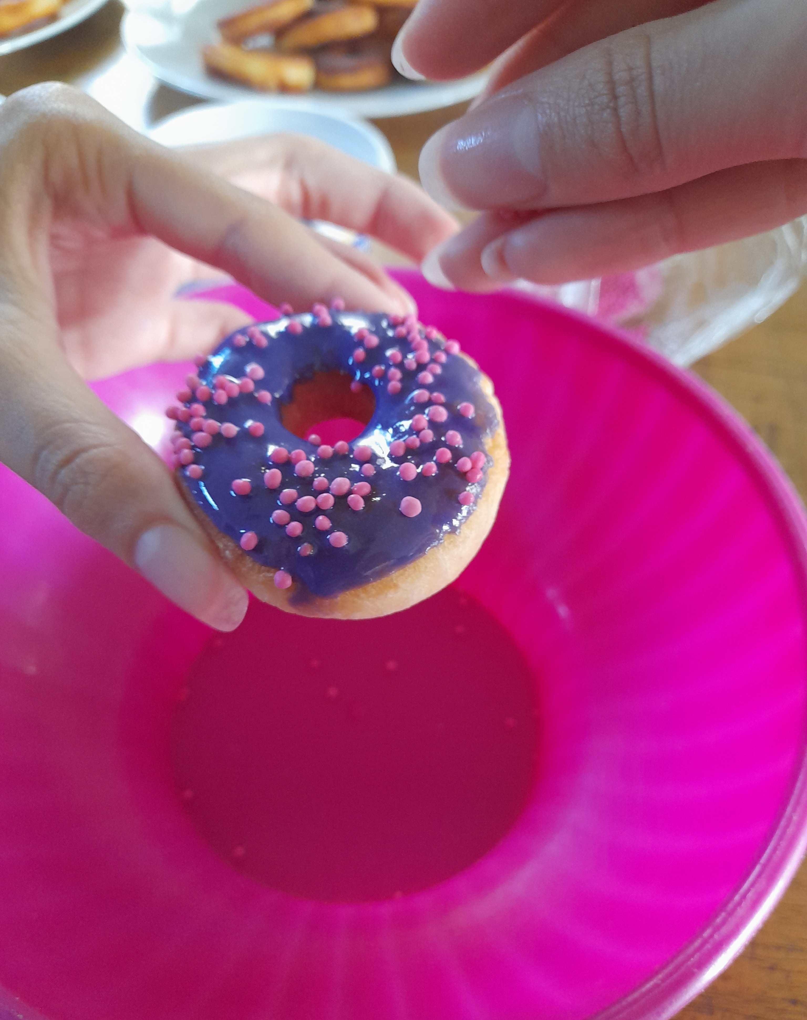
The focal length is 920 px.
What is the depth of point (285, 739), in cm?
19.1
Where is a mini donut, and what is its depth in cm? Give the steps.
Pixel: (354, 485)
Endpoints: (167, 412), (498, 501)
Span in pixels = √((498 − 167)² + (501 − 412)²) = 343 px
Physical span ≈ 5.3 cm
Depth = focal length × physical span ÷ span in pixels = 920 × 5.3 ÷ 343 = 14.2 cm
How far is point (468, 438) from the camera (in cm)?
14.7
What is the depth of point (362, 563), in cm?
13.5
